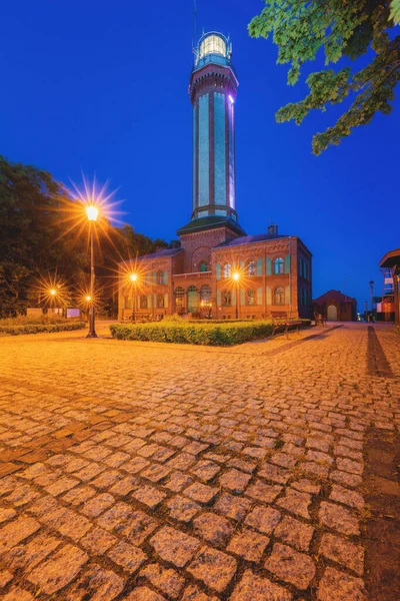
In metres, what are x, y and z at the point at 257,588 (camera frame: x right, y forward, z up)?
(0.28, 1.33, -1.41)

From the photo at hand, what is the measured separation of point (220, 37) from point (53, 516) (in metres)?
65.0

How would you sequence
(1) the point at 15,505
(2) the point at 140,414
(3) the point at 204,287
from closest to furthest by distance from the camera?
(1) the point at 15,505 → (2) the point at 140,414 → (3) the point at 204,287

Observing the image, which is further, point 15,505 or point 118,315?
point 118,315

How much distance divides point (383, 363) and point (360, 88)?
19.7 feet

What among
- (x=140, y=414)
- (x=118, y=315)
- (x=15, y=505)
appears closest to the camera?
(x=15, y=505)

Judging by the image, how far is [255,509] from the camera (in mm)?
1885

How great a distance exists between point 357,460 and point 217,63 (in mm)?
53471

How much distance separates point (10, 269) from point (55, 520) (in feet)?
111

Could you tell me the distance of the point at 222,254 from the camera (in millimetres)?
32406

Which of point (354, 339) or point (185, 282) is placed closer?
point (354, 339)

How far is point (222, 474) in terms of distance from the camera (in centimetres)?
229

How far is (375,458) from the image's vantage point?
8.25 ft

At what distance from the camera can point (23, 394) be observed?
4457 mm

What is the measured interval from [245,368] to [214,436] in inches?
139

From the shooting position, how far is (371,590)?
1.32 meters

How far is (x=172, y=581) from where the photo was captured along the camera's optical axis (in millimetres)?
1369

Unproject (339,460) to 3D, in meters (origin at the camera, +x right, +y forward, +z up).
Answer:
(1.28, 2.47, -1.46)

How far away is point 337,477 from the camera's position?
7.36 ft

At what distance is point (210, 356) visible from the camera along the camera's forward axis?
8.05 meters

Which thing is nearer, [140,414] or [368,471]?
[368,471]

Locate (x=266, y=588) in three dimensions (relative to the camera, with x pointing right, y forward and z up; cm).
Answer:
(33, 133, -142)

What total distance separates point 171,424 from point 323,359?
219 inches
